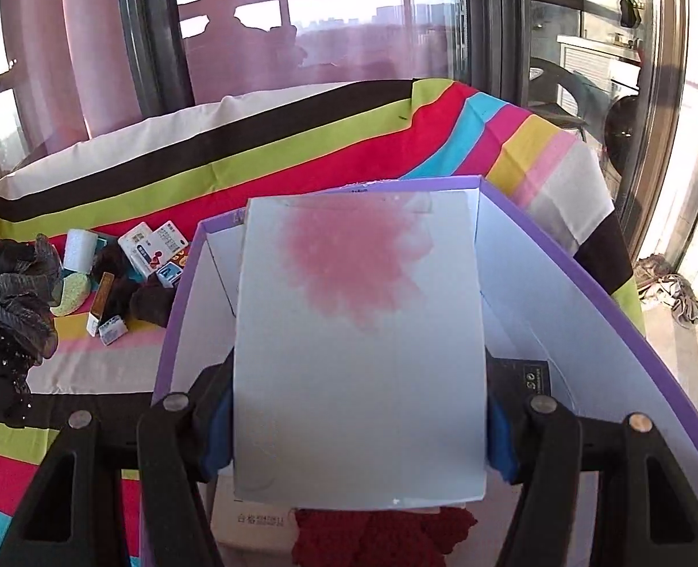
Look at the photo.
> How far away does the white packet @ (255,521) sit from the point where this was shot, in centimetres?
I'd estimate 14.9 centimetres.
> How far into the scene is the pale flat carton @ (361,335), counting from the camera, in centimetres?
8.9 centimetres or so.
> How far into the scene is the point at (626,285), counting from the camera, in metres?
The point at (626,285) sits about 0.188 metres away.
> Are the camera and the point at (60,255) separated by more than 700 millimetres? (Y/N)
N
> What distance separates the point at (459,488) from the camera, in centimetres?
The point at (459,488) sits about 7.9 centimetres away.
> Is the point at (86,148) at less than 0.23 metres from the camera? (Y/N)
N
